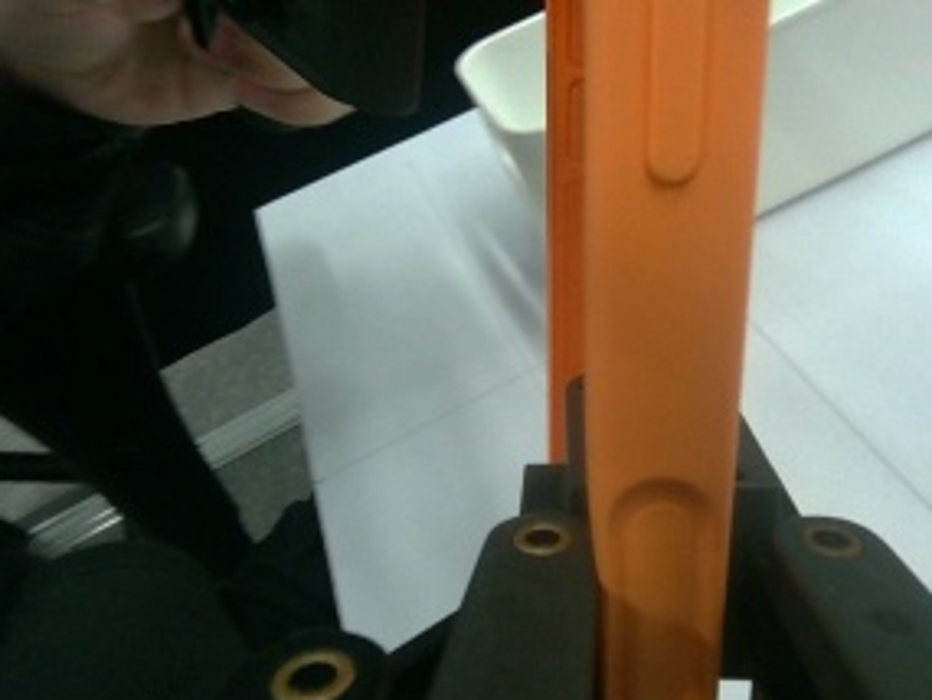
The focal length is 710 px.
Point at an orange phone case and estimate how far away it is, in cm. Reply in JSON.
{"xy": [668, 96], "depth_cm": 5.4}
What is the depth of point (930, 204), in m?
0.318
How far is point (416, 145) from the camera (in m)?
0.480
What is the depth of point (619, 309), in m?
0.060
